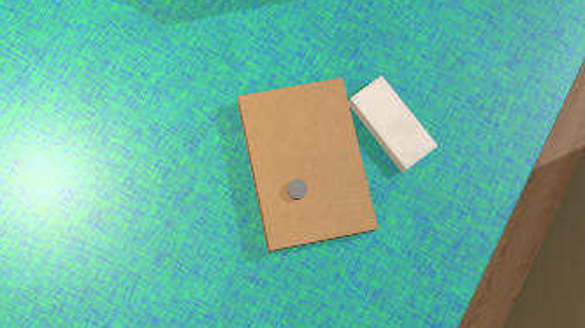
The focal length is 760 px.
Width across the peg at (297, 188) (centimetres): 2.2
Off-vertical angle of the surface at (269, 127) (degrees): 90
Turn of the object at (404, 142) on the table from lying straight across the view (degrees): 53
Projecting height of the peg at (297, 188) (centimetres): 0.9
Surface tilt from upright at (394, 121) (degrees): 90
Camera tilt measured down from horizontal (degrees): 78
